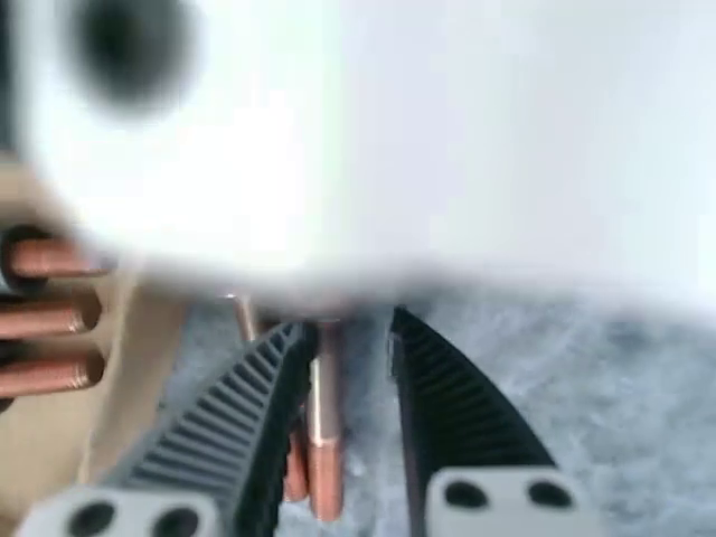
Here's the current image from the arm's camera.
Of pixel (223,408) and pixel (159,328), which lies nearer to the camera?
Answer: pixel (223,408)
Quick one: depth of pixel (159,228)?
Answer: 5.4 inches
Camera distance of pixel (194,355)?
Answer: 5.7 inches
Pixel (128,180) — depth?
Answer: 5.3 inches
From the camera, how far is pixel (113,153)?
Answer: 5.2 inches
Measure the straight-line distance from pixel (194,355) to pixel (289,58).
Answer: 3.3 inches
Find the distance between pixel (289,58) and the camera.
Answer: 4.7 inches
